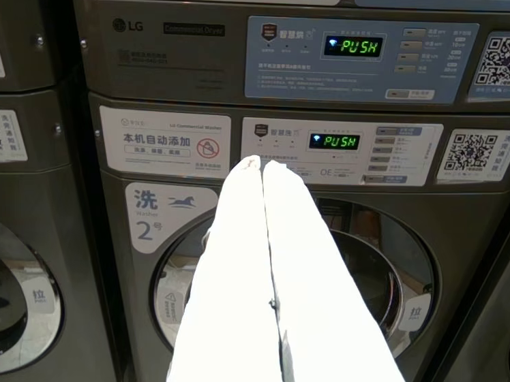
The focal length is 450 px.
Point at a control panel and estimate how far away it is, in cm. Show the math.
Position in the image: (340, 142)
Opposite edges: (241, 149), (433, 156)
Size in the image = sqrt((433 - 241)**2 + (156 - 149)**2) = 192 px
Physical size ~ 28.0 cm
Depth = focal length * physical size / size in the image = 450 * 28.0 / 192 = 65.6 cm
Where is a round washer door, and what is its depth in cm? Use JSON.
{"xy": [383, 276], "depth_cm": 81.2}
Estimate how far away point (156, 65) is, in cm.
58.4
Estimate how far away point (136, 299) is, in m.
0.881
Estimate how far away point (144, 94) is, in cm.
61.2
